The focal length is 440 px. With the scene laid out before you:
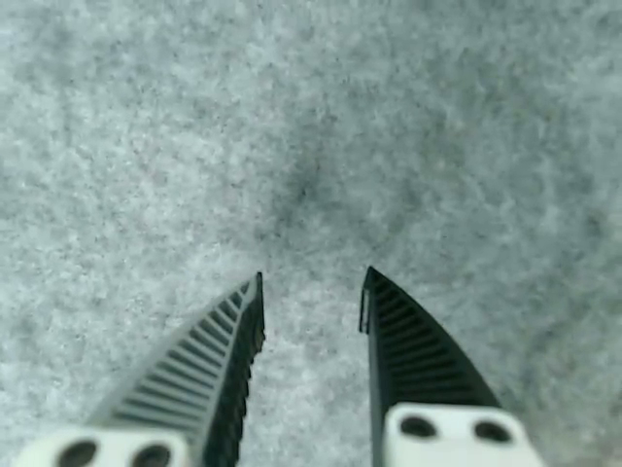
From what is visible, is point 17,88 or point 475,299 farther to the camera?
point 475,299

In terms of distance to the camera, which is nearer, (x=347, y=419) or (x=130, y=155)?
(x=130, y=155)

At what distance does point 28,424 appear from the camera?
154mm

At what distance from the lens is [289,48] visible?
0.114 metres

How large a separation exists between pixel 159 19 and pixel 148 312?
0.086 m

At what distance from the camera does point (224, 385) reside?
0.087 meters

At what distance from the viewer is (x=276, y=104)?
0.118 m

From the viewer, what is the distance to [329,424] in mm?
155

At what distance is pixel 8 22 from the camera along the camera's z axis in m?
0.111

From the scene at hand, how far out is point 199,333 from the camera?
0.099 meters

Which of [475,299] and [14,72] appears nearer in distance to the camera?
[14,72]

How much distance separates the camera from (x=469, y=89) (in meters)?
0.119

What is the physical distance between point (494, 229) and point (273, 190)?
0.219 ft

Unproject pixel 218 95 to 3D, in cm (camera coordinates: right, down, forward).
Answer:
(-2.4, -3.7, 11.7)

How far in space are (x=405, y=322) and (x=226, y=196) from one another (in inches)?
2.42

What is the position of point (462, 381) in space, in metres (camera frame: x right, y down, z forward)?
(0.029, 0.028, 0.084)

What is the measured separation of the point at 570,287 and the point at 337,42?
0.338 ft

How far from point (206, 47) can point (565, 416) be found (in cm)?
16.8

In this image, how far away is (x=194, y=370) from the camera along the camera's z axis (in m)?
0.089

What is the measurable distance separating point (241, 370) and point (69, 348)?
79 mm

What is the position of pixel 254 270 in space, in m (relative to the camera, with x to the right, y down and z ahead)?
(-0.017, 0.011, 0.136)
